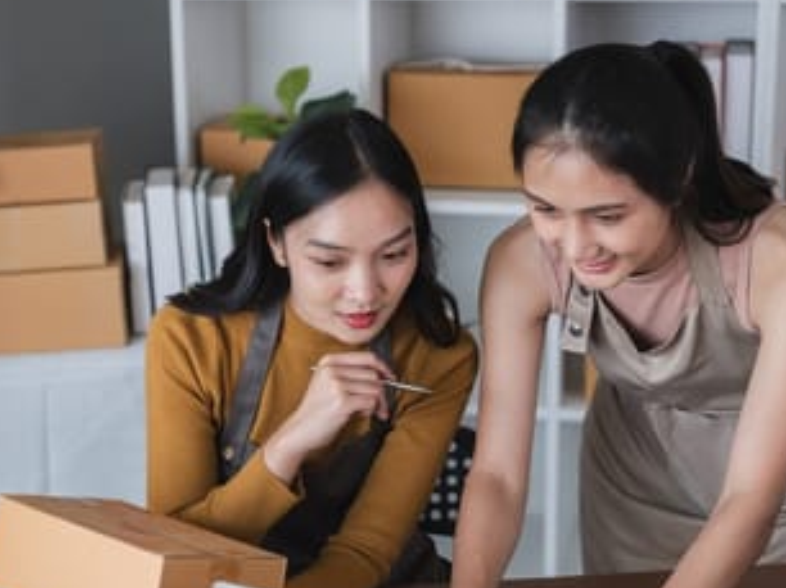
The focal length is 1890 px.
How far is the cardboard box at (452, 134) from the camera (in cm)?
351.4
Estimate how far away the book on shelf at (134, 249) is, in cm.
352.3
